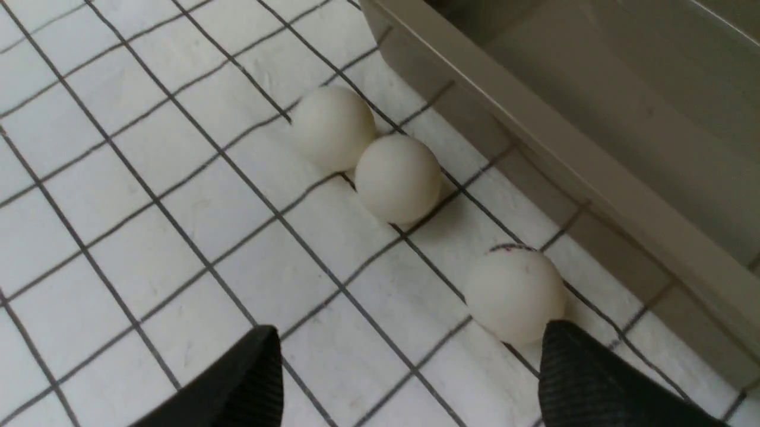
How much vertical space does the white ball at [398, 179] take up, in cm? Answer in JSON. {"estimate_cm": 3.3}
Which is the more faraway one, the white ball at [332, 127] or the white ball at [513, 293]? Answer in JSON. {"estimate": "white ball at [332, 127]"}
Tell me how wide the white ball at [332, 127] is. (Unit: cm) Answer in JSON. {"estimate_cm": 3.8}
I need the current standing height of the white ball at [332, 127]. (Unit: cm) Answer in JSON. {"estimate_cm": 3.4}
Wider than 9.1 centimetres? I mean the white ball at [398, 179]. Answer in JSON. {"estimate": false}
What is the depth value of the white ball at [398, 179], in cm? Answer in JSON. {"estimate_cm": 23.6}
